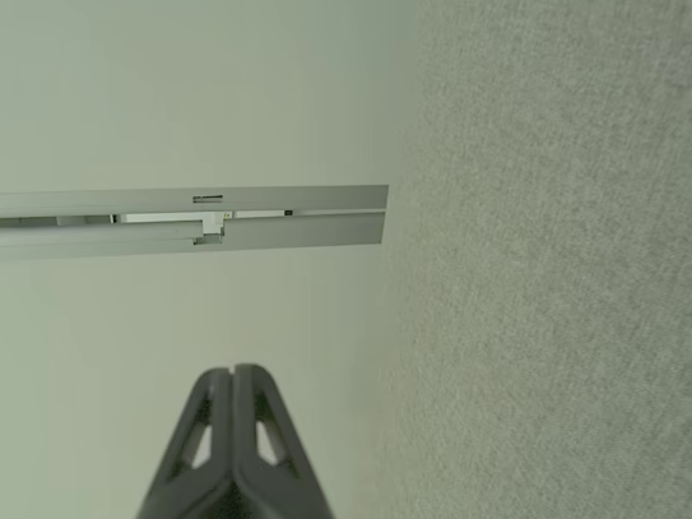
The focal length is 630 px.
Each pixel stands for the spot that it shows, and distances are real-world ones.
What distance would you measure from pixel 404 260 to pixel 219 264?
42.4 centimetres

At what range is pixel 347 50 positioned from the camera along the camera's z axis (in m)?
0.70

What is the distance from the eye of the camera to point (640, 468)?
200 mm

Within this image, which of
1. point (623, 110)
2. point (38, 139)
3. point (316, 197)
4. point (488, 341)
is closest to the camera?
point (623, 110)

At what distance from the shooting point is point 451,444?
32.0 cm

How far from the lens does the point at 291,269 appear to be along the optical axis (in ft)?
2.63

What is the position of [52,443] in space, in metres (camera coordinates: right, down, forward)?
(-0.420, 0.264, 0.836)

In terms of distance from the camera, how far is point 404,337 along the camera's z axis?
0.39m

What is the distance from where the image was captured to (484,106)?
0.977ft

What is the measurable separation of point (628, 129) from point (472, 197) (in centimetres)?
10.0

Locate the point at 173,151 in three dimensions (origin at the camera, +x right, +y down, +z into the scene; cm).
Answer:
(-19.2, -12.3, 70.5)

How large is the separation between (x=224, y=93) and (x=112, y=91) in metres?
0.12

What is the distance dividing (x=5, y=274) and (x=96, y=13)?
0.33 meters

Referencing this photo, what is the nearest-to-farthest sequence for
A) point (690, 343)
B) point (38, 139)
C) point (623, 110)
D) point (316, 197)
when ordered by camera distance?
point (690, 343), point (623, 110), point (38, 139), point (316, 197)

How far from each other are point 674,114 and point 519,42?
0.305ft

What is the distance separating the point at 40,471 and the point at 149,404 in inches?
8.37

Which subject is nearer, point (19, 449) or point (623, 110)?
point (623, 110)

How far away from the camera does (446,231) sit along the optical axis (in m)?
0.33

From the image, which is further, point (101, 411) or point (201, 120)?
point (101, 411)

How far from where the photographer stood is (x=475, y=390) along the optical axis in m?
0.30

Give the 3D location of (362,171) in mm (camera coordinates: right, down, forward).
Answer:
(17, -100, 766)

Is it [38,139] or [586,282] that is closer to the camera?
[586,282]

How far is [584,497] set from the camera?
0.22 meters
